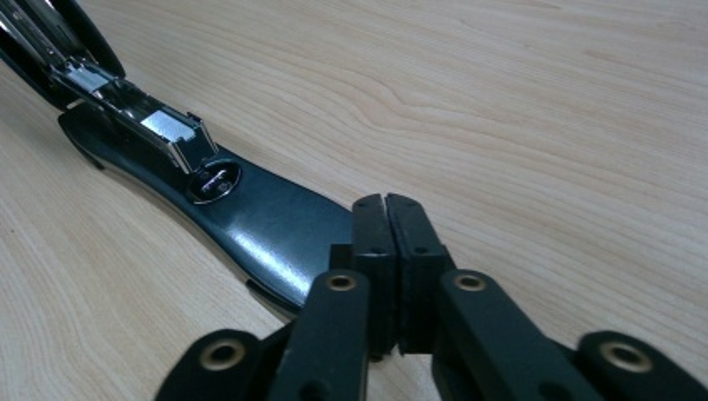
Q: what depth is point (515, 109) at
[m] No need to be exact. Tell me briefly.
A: The camera sees point (515, 109) at a depth of 0.21 m.
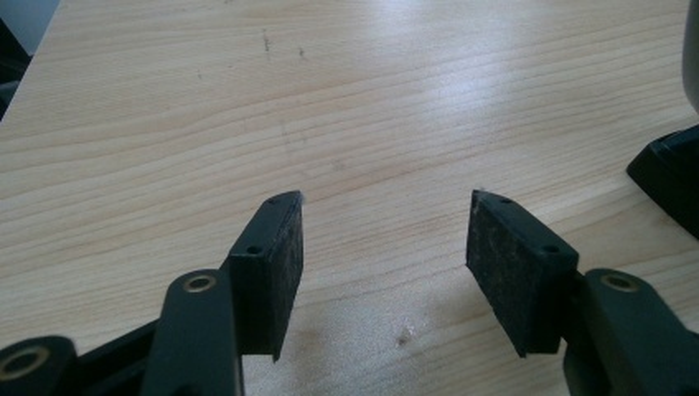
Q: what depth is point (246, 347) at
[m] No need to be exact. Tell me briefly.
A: The camera sees point (246, 347) at a depth of 0.08 m.
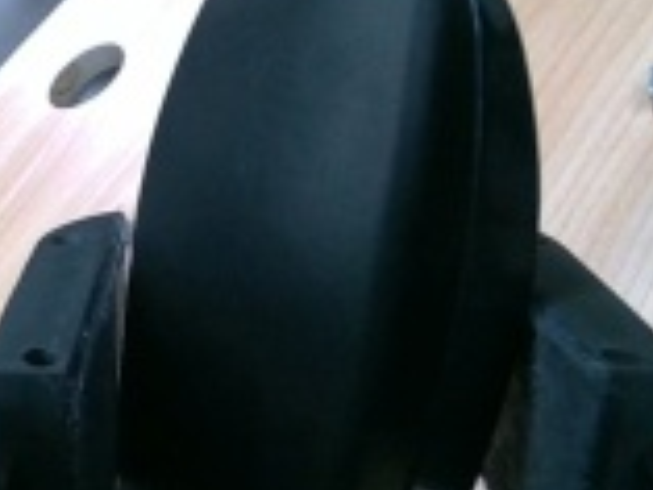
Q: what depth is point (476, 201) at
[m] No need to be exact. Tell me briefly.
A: The camera sees point (476, 201) at a depth of 0.07 m.
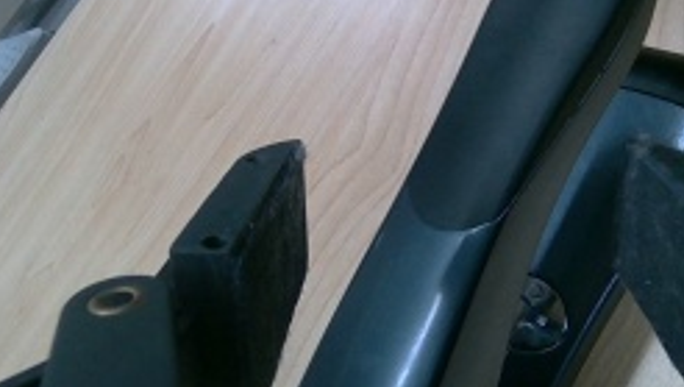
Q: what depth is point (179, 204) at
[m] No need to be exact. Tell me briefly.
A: The camera sees point (179, 204) at a depth of 0.33 m.
